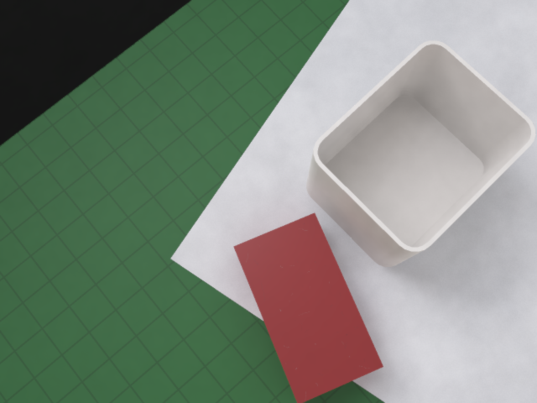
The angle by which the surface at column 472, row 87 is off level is 90°.
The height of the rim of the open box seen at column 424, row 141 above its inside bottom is 9 centimetres.
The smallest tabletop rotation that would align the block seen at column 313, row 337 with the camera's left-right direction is 67°.
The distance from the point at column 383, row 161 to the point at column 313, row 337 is 15 centimetres.
